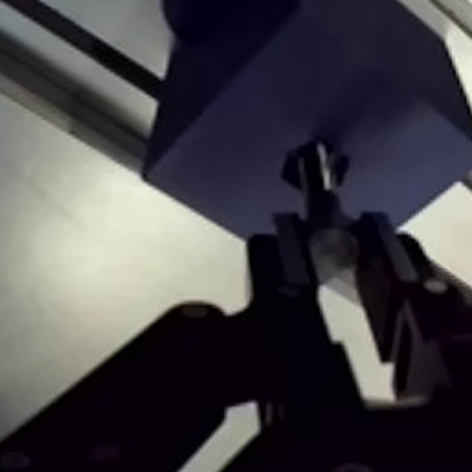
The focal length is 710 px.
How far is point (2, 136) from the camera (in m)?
0.280
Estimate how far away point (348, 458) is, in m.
0.083
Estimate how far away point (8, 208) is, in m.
0.306
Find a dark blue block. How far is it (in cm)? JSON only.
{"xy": [311, 63], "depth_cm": 18.2}
